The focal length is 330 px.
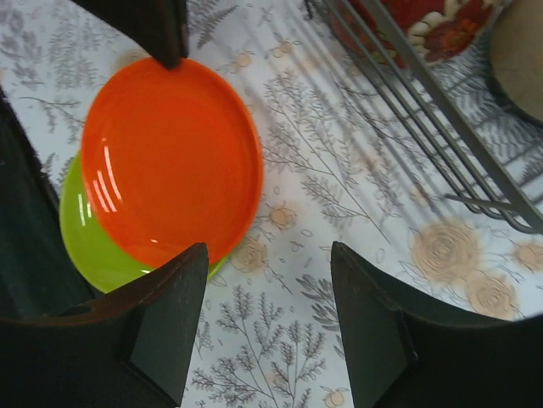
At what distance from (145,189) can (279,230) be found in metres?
0.106

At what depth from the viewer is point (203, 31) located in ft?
0.921

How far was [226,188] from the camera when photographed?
0.241 meters

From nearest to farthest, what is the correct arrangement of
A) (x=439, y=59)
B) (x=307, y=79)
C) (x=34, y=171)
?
(x=439, y=59) → (x=307, y=79) → (x=34, y=171)

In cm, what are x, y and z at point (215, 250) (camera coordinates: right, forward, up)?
(-4.0, 23.6, -3.0)

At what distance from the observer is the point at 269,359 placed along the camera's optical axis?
24.4cm

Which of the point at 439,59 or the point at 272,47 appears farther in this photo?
the point at 272,47

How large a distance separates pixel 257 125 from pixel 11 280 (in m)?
0.251

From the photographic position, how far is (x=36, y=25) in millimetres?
310

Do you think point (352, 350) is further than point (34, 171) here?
No

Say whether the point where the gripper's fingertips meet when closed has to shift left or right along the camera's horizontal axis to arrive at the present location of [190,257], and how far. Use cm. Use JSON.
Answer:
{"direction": "left", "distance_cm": 2.8}

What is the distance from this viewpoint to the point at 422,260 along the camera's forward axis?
0.767 feet

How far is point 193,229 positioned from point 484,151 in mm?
187

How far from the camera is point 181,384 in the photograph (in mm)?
107

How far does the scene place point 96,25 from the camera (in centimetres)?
29.9

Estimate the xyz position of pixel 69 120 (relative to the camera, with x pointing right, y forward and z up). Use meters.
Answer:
(-0.180, 0.293, 0.078)

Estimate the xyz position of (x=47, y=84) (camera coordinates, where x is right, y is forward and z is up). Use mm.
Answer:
(-205, 301, 112)

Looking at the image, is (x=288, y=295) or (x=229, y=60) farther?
(x=229, y=60)

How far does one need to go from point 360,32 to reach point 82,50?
0.806 feet

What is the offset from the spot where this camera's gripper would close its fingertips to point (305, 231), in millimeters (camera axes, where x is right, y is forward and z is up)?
(27, 100, 1)

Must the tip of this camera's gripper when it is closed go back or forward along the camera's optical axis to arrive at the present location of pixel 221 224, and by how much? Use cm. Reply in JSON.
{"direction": "forward", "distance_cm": 9.0}

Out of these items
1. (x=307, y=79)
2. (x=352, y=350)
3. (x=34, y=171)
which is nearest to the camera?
(x=352, y=350)

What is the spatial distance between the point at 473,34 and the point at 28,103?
36.2 centimetres

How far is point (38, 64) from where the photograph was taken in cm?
30.5

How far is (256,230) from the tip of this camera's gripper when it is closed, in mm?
107

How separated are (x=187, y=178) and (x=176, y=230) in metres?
0.040

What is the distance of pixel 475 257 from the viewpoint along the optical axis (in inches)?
8.98
